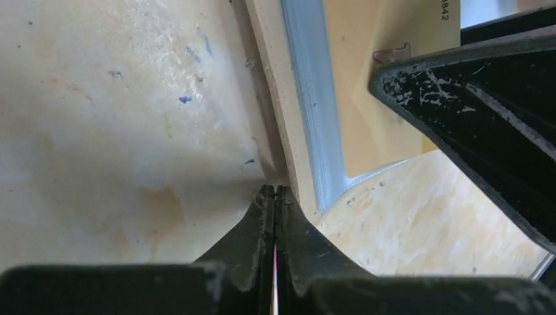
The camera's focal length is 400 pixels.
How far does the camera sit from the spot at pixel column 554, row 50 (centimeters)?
Roughly 10.6 cm

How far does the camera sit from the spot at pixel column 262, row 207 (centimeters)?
Roughly 12.3 cm

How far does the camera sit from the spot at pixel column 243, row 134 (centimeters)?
Roughly 14.1 cm

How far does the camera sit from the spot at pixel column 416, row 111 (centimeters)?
Roughly 14.2 cm

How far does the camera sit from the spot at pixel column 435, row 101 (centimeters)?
Roughly 13.5 cm

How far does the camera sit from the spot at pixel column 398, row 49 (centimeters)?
Roughly 14.7 cm

